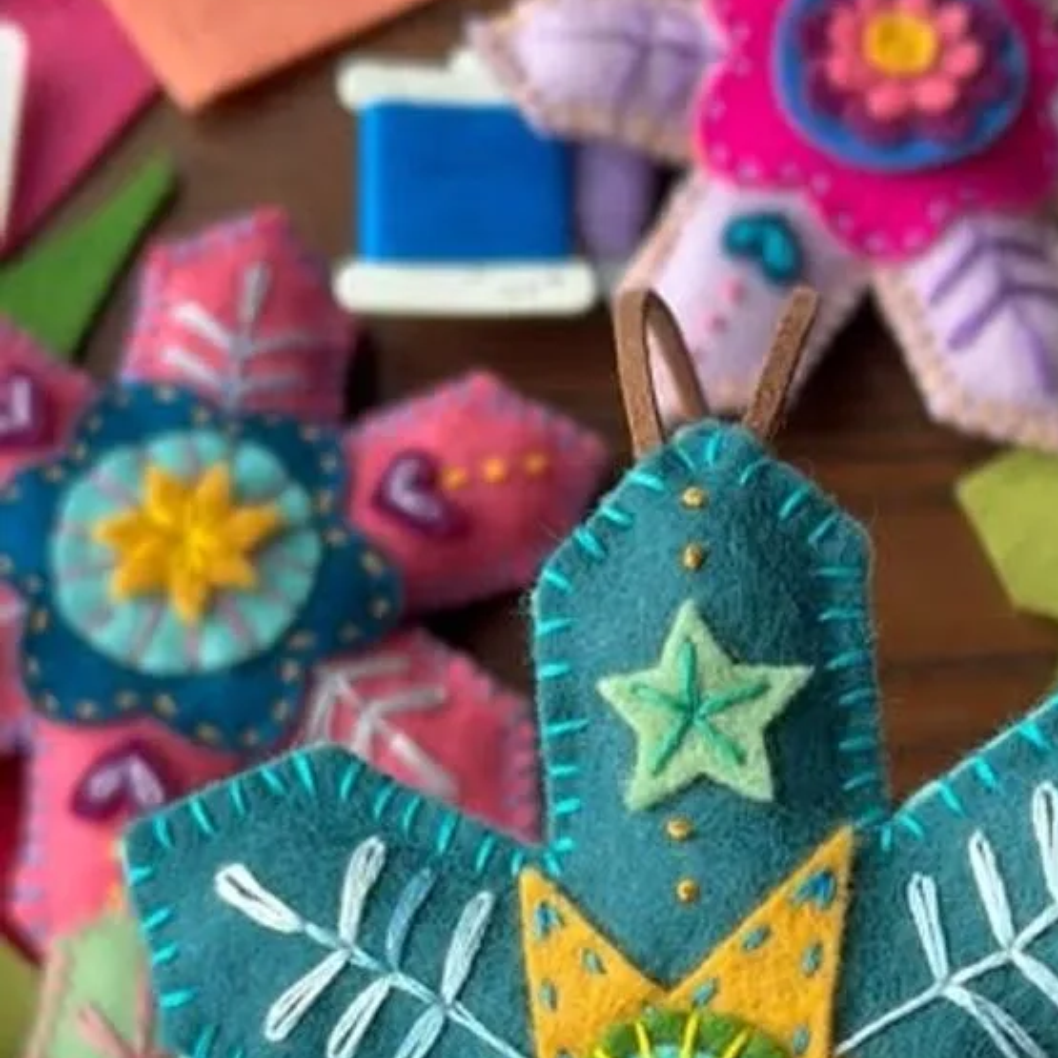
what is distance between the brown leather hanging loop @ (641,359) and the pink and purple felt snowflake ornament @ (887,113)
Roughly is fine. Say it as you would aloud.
One hundred sixty-five millimetres.
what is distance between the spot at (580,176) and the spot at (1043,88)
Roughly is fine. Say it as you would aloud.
Sixty-five millimetres.
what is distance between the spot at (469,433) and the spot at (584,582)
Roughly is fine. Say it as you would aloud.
One hundred fifty-five millimetres.
